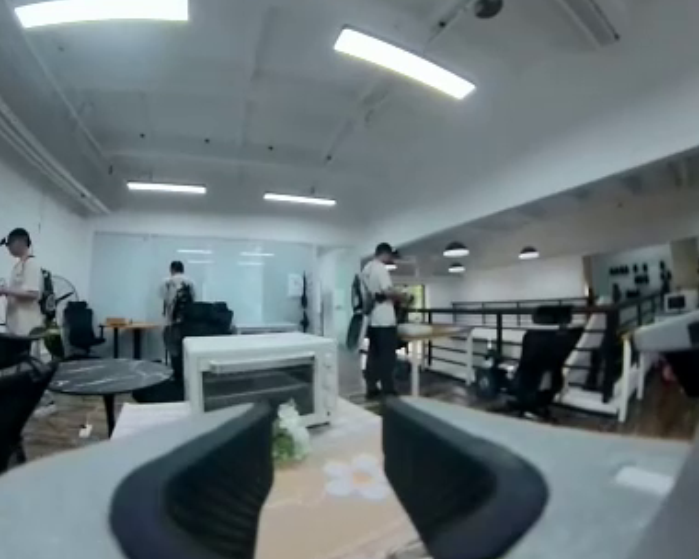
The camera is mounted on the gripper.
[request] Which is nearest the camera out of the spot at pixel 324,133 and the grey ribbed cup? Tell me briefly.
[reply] I can't find the grey ribbed cup in this picture.
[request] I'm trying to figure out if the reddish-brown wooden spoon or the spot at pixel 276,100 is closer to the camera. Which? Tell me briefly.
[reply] I can't tell, because I don't see any reddish-brown wooden spoon.
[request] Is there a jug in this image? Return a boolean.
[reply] False
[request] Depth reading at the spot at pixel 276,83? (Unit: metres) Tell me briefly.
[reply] I'd estimate 2.81 m.
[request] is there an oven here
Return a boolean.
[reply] True
